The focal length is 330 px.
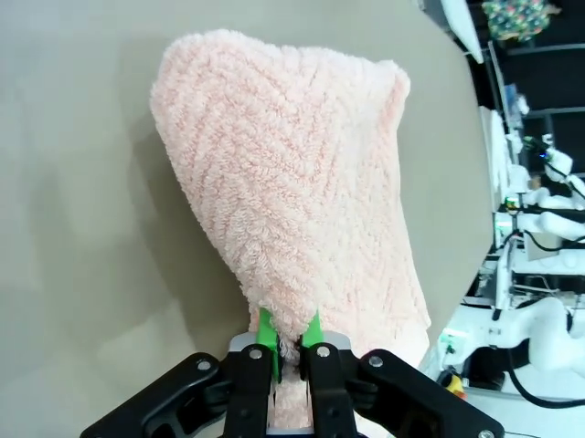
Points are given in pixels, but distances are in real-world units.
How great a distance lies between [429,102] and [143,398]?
548 millimetres

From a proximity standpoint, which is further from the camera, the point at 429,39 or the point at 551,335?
the point at 551,335

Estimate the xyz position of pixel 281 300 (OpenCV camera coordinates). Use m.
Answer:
(-0.004, 0.029, 0.123)

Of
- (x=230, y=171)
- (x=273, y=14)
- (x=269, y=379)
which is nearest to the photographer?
(x=269, y=379)

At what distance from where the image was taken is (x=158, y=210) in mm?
165

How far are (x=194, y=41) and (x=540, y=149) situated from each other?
7.134 ft

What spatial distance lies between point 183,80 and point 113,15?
0.283 feet

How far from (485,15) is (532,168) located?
7.198 ft

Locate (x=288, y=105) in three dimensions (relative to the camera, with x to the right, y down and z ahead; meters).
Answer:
(-0.001, -0.048, 0.127)

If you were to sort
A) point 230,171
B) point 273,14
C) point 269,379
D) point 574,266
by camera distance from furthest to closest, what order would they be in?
1. point 574,266
2. point 273,14
3. point 230,171
4. point 269,379

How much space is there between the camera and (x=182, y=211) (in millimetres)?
176

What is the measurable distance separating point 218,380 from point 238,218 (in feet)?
0.192

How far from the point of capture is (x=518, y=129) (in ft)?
10.533

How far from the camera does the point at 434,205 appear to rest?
18.53 inches

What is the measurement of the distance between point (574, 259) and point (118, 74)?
4130mm

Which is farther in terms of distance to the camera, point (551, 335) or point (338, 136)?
point (551, 335)

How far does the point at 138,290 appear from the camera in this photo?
0.509 ft

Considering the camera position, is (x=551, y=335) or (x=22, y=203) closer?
(x=22, y=203)

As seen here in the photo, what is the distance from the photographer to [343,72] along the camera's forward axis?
151mm

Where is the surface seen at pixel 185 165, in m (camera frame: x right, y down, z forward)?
(-0.040, -0.022, 0.119)

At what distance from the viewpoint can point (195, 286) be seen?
18.0 cm

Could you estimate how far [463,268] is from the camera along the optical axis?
608 millimetres

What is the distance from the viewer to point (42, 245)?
120 mm
